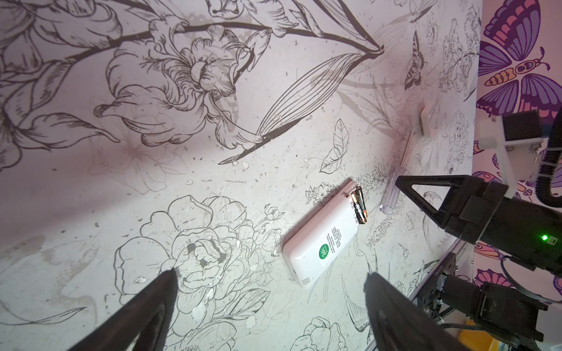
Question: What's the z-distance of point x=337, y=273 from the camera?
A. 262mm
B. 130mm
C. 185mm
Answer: A

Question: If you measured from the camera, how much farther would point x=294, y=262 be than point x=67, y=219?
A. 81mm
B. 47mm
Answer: A

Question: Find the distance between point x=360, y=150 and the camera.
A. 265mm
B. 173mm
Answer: A

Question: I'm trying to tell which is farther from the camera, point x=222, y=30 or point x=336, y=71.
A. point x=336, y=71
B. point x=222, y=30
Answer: A

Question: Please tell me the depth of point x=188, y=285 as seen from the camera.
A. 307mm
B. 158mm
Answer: B

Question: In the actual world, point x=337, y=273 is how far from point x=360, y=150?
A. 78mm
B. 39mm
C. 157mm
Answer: C

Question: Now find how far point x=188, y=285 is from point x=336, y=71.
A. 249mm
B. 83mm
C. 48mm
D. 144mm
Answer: A

